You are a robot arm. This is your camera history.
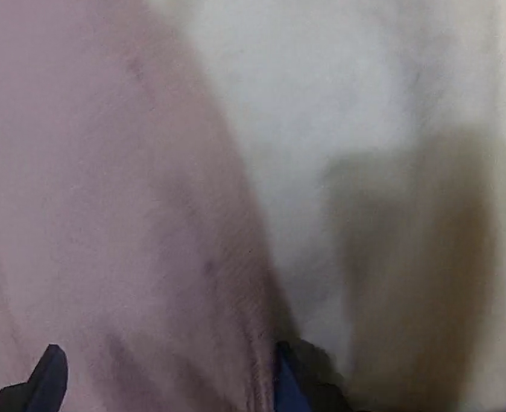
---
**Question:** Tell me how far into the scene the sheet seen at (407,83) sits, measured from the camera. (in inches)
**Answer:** 3.3 in.

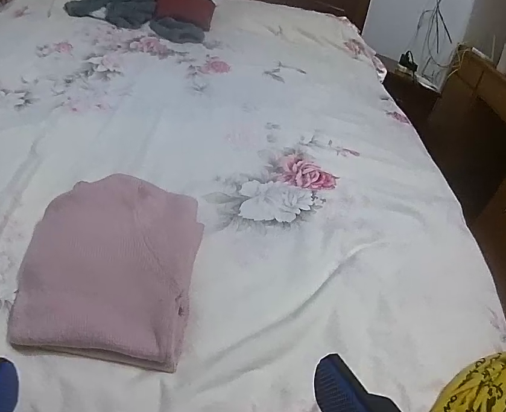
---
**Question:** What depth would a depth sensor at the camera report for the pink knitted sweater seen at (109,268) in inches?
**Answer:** 16.7 in.

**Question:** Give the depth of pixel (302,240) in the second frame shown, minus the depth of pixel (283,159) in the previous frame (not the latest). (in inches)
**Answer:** 19.4 in.

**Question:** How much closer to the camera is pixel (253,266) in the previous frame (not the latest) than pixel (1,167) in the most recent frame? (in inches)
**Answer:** 17.8 in.

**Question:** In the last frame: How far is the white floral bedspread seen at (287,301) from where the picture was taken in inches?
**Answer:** 19.9 in.

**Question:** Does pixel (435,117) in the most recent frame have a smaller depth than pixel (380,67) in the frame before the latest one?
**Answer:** No.

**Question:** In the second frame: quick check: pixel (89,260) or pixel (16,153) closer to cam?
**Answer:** Pixel (89,260).

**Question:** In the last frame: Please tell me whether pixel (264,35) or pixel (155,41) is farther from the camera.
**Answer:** Pixel (264,35).

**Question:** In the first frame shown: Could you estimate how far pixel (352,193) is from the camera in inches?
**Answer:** 3.8 in.

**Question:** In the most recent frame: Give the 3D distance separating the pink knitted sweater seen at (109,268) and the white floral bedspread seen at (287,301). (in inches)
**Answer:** 9.7 in.

